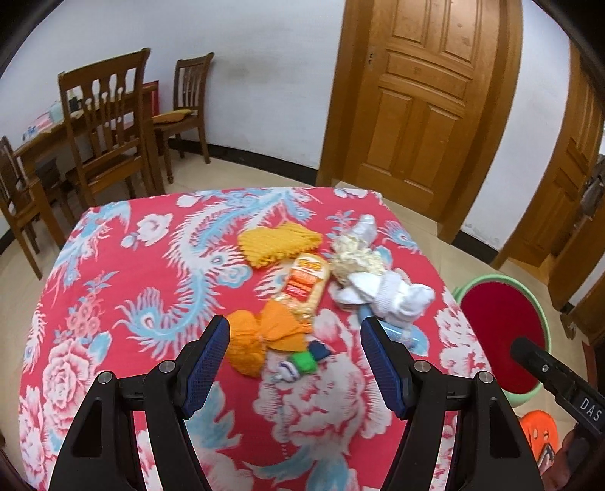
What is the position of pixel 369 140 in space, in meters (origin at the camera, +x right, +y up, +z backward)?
(0.475, 0.782, -1.351)

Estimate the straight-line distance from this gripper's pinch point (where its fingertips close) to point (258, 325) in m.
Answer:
0.070

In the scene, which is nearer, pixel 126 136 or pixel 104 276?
pixel 104 276

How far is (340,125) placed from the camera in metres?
1.215

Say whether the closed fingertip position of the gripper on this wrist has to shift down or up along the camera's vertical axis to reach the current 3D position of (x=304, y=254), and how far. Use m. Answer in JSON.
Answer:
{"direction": "up", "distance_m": 0.039}

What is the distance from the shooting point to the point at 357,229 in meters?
0.282

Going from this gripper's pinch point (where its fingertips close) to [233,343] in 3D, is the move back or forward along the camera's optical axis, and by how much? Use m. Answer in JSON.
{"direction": "forward", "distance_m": 0.041}

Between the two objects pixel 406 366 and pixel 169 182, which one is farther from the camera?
pixel 169 182

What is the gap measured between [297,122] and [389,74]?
0.683 m

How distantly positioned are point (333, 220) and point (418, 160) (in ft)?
4.307

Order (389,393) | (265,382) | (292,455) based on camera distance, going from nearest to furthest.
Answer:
1. (389,393)
2. (292,455)
3. (265,382)

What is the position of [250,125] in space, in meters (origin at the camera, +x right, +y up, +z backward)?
(-0.334, 0.953, -1.450)

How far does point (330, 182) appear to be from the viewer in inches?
58.44

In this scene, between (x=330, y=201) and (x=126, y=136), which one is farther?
(x=126, y=136)

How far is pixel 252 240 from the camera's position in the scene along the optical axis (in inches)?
10.29

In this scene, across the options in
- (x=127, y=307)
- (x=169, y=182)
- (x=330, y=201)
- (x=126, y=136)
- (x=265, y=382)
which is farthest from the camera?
(x=169, y=182)

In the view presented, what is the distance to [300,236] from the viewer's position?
10.62 inches

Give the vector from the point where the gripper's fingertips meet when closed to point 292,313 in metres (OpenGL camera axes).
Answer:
(-0.005, -0.015, -0.078)

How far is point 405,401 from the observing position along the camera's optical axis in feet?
0.201

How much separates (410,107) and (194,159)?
1.711 meters

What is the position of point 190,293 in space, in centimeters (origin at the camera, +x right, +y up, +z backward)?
(-11.3, -3.6, -22.5)

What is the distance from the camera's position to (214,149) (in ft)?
5.626

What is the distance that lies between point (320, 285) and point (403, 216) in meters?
1.397

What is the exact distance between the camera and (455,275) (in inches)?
43.01

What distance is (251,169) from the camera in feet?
5.408

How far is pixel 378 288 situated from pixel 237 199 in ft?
0.854
